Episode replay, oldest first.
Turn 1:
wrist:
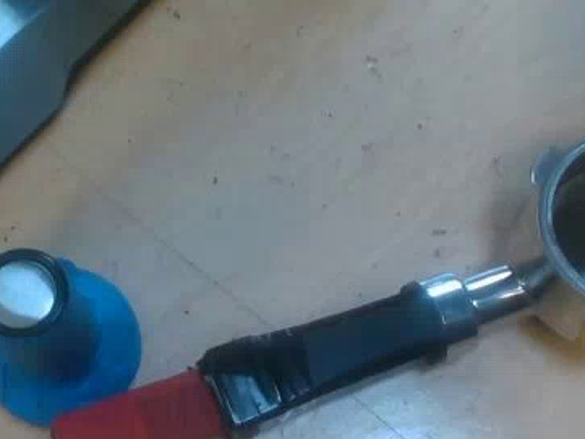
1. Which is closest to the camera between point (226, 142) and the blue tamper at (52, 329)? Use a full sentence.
Depth-wise, of point (226, 142) and the blue tamper at (52, 329), the nearer is the blue tamper at (52, 329).
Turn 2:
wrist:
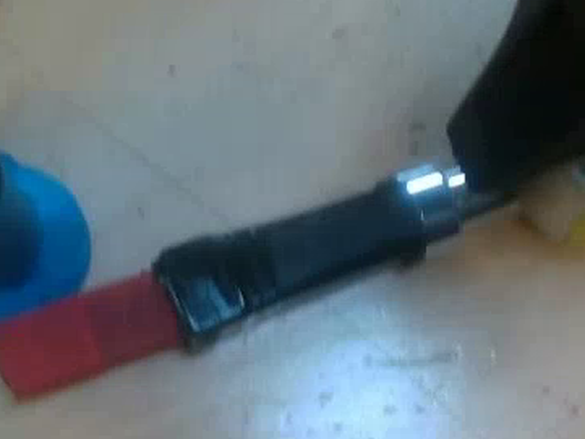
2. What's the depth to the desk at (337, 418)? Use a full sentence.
The desk at (337, 418) has a depth from the camera of 27.4 cm.
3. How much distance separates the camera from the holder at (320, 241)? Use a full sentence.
Seen from the camera, the holder at (320, 241) lies at a depth of 26.0 cm.
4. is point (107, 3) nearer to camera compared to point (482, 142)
No
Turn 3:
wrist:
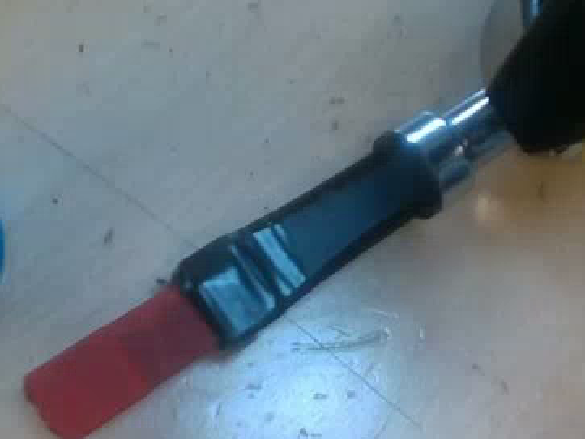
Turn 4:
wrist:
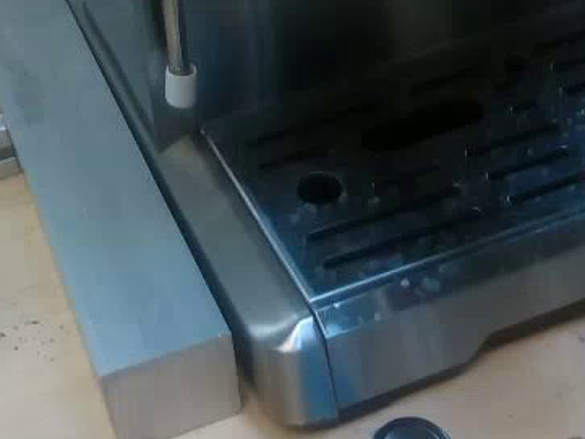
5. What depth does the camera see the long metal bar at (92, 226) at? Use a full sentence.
The long metal bar at (92, 226) appears at a camera distance of 39.2 cm.
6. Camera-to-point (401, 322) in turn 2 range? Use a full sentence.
The depth of point (401, 322) in turn 2 is 28.3 cm.
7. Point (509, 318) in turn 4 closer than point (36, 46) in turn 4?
Yes
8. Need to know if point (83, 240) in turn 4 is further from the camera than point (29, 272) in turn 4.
No
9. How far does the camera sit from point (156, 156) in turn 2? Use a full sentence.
Seen from the camera, point (156, 156) in turn 2 lies at a depth of 29.1 cm.
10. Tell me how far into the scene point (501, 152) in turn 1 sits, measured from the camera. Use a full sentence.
Point (501, 152) in turn 1 lies at roughly 33.6 cm from the camera.
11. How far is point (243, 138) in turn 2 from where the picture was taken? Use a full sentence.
From the lens, point (243, 138) in turn 2 is about 29.5 cm away.
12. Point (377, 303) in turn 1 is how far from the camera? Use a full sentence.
Along the camera's viewing axis, point (377, 303) in turn 1 is 29.3 cm out.
